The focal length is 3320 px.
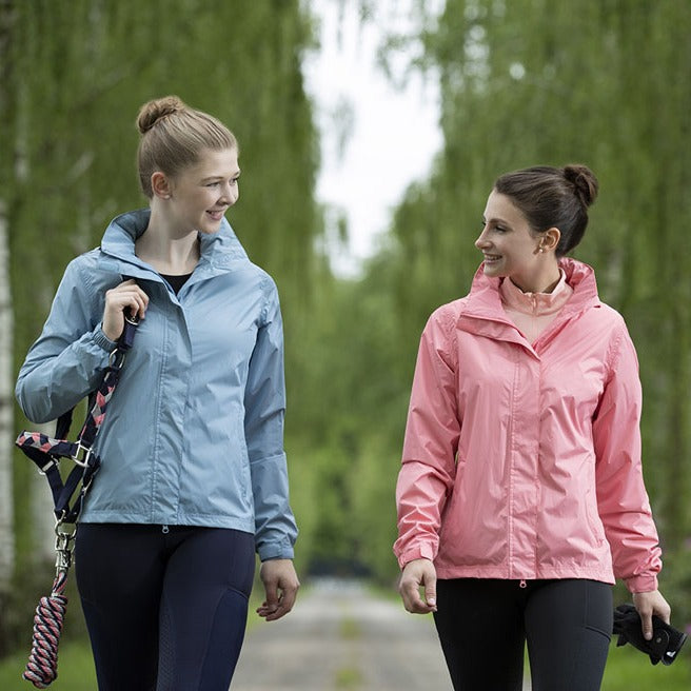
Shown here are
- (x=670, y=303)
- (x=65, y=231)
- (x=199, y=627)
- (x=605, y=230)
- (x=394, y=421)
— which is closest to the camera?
(x=199, y=627)

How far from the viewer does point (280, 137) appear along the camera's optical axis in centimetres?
2531

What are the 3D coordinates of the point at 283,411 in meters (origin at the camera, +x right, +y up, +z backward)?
(-0.14, -0.15, -7.52)

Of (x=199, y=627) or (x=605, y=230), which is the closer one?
(x=199, y=627)

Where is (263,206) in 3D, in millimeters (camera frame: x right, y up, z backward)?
(-682, 1157, -27766)

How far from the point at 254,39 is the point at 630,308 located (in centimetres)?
386

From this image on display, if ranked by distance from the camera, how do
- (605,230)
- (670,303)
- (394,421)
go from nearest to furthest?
(670,303) < (605,230) < (394,421)

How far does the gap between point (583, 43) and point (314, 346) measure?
102ft

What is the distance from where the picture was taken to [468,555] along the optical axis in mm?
7238

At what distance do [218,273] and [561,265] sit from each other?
3.27 feet

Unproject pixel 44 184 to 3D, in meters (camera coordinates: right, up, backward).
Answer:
(-1.95, 1.04, -21.55)

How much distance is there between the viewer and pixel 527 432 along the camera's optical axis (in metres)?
7.36

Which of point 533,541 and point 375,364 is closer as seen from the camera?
point 533,541

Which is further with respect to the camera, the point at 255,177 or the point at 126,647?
the point at 255,177

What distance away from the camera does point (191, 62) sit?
23.0 meters

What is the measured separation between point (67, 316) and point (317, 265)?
37.0m

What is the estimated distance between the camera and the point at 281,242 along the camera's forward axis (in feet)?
93.7

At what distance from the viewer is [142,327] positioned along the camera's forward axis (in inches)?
277

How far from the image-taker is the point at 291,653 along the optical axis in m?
33.6

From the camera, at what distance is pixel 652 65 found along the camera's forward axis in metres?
17.7

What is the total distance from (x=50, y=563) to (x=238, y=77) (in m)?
7.18

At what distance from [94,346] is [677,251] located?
11490 mm

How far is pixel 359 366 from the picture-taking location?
56.8 m
